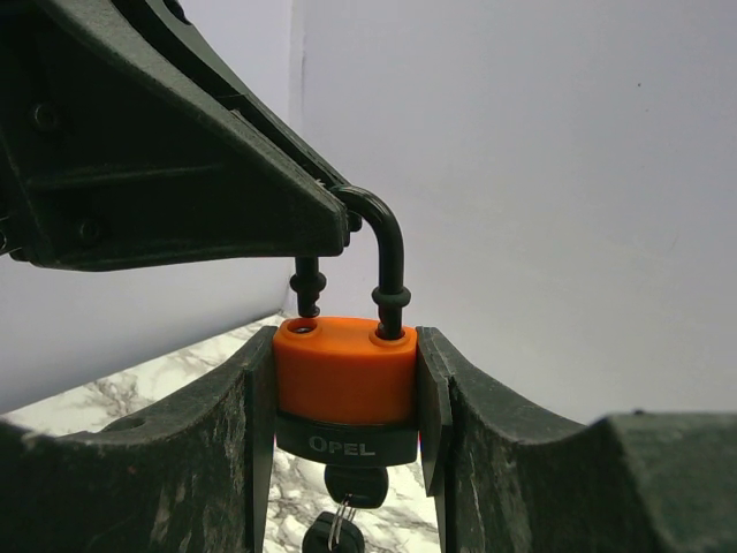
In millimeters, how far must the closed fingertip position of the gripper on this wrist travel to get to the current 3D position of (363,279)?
687

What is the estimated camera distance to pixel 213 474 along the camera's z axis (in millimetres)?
75

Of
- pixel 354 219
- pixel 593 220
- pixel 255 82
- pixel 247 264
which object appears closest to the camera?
pixel 354 219

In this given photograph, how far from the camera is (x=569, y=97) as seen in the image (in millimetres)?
572

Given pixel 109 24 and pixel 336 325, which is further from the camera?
pixel 336 325

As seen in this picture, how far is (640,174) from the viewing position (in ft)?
1.79

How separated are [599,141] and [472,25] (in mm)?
237

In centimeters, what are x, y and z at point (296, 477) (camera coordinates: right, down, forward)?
(-8.8, 23.6, 53.5)

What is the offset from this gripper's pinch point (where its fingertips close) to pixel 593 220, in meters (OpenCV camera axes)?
(0.297, -0.094, 0.437)

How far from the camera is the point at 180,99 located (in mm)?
102

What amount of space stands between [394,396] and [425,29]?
67.2 cm

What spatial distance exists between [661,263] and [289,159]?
57.8 cm

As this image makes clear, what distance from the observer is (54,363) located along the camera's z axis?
625 millimetres

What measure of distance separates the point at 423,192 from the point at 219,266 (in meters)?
0.38

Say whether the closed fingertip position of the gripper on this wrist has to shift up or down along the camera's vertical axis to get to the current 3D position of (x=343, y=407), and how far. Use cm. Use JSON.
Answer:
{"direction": "down", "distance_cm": 1.8}

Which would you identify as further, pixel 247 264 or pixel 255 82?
pixel 247 264

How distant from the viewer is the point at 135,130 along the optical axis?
0.350ft

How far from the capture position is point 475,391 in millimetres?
90

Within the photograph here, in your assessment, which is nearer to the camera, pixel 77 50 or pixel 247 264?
pixel 77 50

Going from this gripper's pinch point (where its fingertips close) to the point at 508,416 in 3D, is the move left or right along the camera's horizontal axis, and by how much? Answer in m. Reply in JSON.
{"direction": "right", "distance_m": 0.030}

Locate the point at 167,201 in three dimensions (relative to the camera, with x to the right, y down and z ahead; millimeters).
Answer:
(-52, -20, 115)

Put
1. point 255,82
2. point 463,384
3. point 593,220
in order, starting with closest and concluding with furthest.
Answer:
point 463,384 → point 593,220 → point 255,82

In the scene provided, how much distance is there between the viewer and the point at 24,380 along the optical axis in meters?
0.60

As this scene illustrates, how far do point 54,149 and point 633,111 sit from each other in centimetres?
60.2

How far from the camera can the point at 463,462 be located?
0.267 ft

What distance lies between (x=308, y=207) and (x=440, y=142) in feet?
2.03

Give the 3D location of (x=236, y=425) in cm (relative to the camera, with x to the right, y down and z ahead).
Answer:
(-2.7, 2.9, 9.0)
